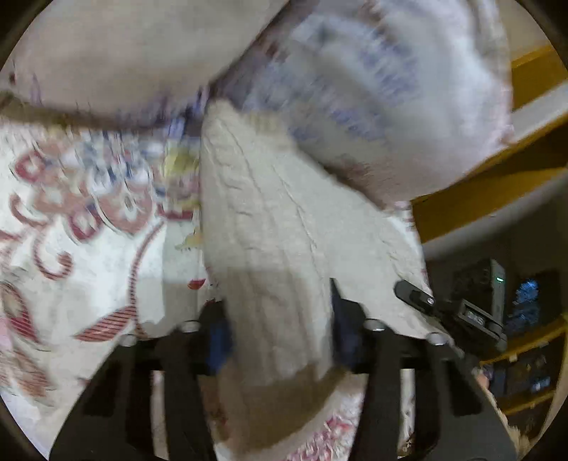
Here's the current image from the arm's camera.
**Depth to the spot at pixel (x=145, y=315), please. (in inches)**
About 3.5 in

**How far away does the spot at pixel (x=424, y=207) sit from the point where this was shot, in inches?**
About 61.5 in

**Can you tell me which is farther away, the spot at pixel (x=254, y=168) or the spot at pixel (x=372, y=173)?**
The spot at pixel (x=372, y=173)

